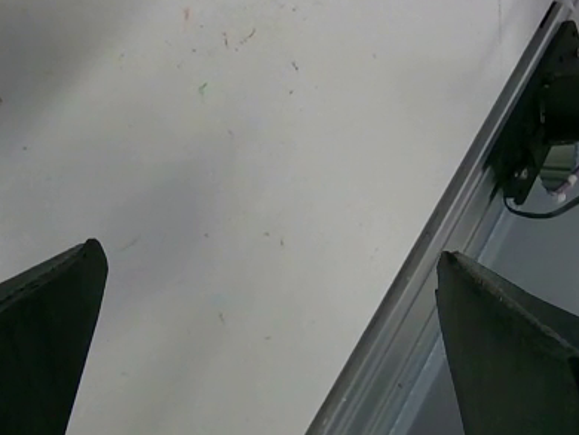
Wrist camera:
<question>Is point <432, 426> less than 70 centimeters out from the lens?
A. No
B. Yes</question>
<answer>B</answer>
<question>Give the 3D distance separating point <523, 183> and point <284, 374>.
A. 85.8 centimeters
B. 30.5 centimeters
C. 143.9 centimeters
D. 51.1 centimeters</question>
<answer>B</answer>
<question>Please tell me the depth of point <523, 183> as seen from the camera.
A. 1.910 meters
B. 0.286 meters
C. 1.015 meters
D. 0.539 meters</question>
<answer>D</answer>
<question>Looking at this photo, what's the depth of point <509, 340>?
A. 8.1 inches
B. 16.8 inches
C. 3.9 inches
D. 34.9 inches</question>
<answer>C</answer>
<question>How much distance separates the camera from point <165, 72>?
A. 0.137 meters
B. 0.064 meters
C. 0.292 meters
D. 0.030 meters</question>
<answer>C</answer>
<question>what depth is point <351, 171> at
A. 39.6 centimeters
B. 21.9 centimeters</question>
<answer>A</answer>
